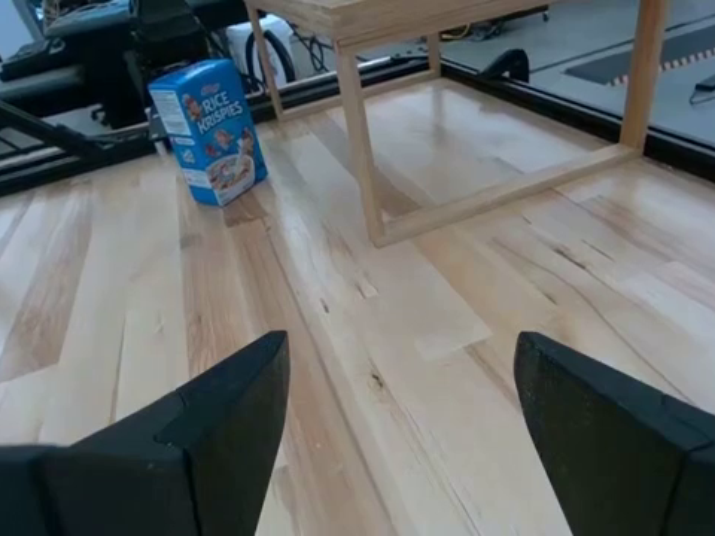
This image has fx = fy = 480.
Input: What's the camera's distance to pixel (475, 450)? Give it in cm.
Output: 22.2
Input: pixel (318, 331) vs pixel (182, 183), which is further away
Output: pixel (182, 183)
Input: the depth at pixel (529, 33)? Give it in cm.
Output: 435.4
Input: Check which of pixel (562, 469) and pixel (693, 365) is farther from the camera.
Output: pixel (693, 365)
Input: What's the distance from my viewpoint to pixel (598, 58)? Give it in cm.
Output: 356.0
